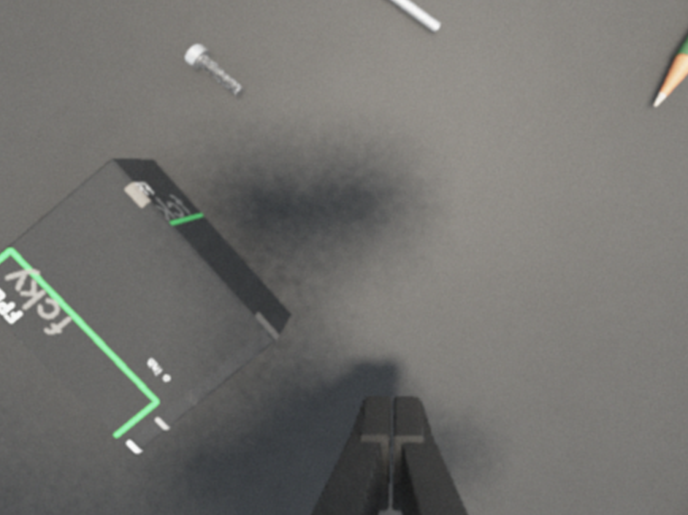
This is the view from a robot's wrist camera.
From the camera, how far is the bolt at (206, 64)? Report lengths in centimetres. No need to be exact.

14cm

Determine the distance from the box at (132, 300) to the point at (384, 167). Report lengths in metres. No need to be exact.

0.09m

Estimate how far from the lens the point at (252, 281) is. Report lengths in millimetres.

154mm

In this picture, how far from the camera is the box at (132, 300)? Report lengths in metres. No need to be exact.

0.14m

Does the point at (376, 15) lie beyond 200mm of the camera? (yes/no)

No

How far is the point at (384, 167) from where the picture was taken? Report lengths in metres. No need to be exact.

0.15m

